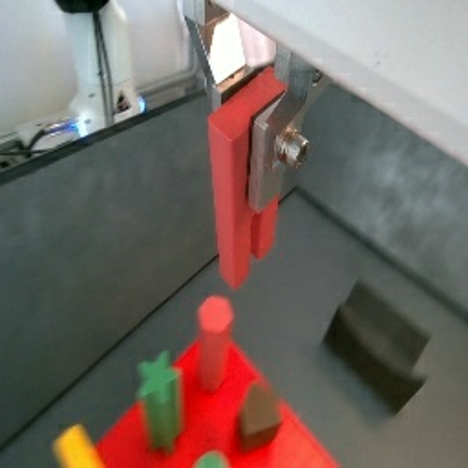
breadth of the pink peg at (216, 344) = 1.2 inches
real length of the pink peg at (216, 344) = 3.7 inches
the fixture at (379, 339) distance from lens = 17.9 inches
